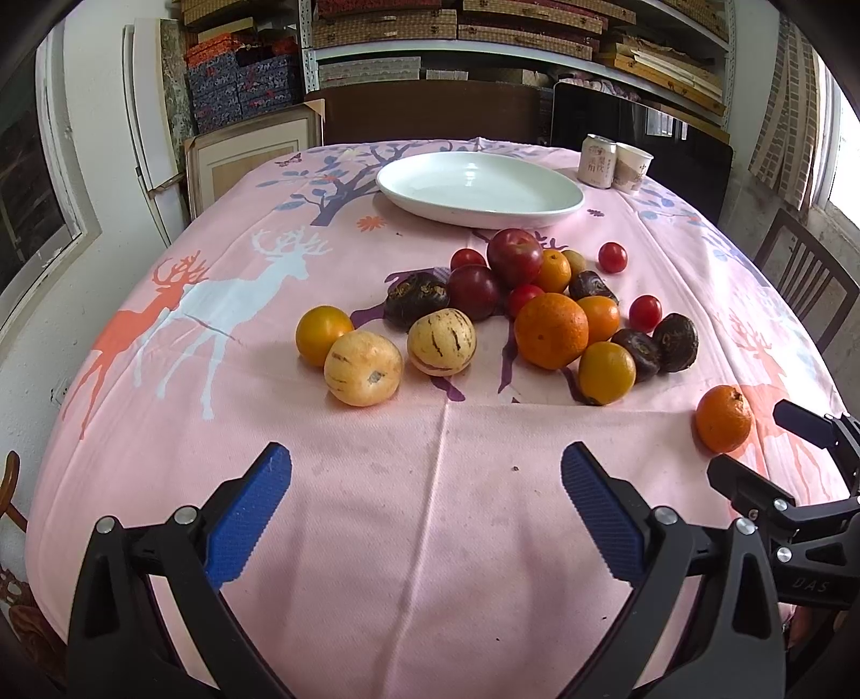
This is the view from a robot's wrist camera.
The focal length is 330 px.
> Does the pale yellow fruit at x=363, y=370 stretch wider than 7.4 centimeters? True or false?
False
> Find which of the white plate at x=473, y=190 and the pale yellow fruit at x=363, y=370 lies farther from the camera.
The white plate
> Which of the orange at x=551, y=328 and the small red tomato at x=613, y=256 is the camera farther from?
The small red tomato
